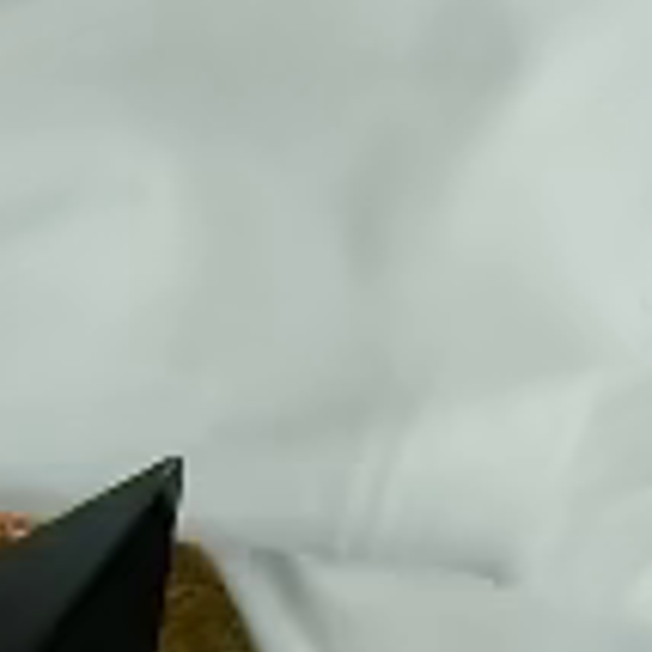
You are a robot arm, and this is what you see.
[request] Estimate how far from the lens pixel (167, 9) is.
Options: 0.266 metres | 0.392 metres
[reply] 0.266 metres
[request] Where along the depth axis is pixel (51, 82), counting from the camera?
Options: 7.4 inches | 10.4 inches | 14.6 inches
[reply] 10.4 inches
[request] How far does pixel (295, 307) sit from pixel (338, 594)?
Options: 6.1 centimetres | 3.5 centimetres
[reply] 6.1 centimetres
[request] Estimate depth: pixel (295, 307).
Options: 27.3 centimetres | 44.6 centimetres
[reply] 27.3 centimetres
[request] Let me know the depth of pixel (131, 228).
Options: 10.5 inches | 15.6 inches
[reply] 10.5 inches
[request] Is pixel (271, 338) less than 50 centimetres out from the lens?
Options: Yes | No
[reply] Yes
